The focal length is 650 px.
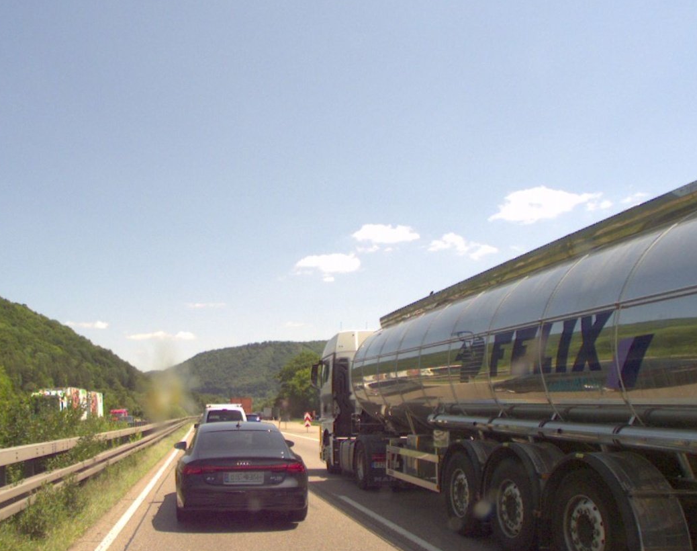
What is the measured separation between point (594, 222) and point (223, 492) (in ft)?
16.3

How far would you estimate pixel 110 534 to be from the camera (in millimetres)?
7261

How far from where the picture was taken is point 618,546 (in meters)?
5.32

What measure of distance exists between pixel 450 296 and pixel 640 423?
5852 millimetres

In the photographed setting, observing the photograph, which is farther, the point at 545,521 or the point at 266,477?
the point at 266,477

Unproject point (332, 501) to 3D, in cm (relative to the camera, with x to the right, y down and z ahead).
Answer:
(-25, 368, 1064)

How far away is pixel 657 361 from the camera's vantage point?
17.6 ft

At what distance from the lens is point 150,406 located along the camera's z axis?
2034 inches

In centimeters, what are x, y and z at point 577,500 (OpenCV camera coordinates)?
(189, 190, 585)

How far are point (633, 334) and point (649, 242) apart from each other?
0.86 metres

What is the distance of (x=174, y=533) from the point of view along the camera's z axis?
7.42m

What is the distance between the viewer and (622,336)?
18.8ft

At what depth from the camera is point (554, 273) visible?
7.41 metres

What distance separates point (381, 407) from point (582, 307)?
291 inches

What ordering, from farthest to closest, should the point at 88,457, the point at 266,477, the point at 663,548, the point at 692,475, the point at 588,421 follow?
the point at 88,457 → the point at 266,477 → the point at 588,421 → the point at 692,475 → the point at 663,548

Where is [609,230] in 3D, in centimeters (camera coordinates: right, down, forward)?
(239, -34, 724)

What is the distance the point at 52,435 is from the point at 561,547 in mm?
7869

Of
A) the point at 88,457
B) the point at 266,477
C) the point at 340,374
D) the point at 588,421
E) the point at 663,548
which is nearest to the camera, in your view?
the point at 663,548

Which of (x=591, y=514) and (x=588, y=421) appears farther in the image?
(x=588, y=421)

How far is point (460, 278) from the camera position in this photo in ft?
34.3

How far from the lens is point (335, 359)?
16.1 metres

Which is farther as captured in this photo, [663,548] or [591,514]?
[591,514]

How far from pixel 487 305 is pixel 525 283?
67 cm
